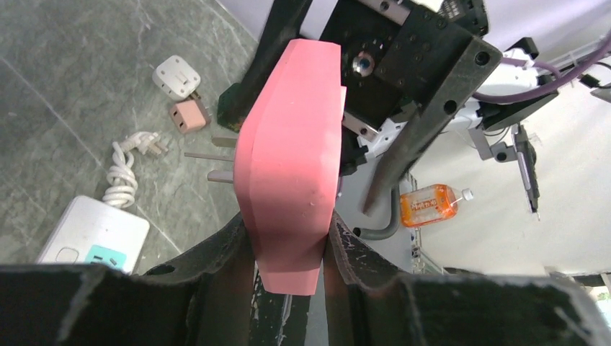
Suppose we store range-from-camera for the pink block at (289, 140) and the plug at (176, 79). Which gets the maximum of the two ranges, the pink block at (289, 140) or the plug? Answer: the plug
Making a collage where they overlap and the real depth order is kept, which of the pink block at (289, 140) or the plug goes in front? Answer: the pink block
Which would survive longer if the image were gradually cropped from the right: the pink block at (289, 140) or the plug? Answer: the plug
When the wrist drifts right in the image from above the plug, is it going toward or away from the pink block at (289, 140)? Answer: toward
